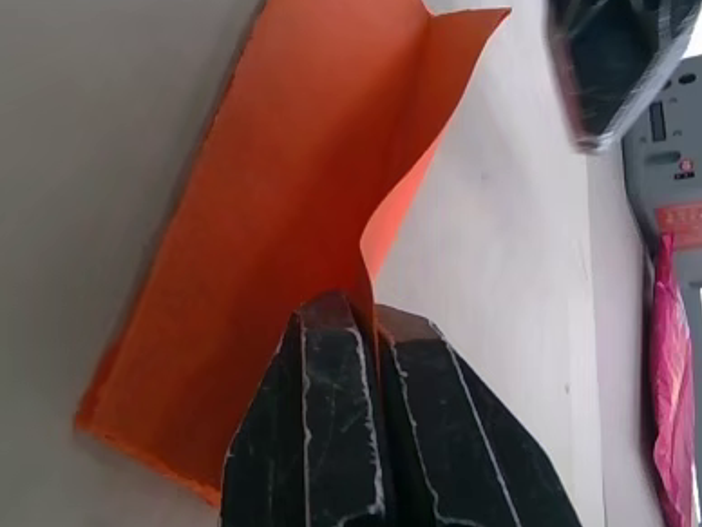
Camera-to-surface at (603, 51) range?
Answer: 137 mm.
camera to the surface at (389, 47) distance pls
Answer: 148 mm.
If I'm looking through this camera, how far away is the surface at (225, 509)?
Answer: 61 mm.
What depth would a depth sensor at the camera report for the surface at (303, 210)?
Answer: 116 mm.
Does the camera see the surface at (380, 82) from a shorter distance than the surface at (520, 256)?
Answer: Yep.
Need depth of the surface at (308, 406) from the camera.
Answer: 69 mm.
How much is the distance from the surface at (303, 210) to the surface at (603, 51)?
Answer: 68 mm.
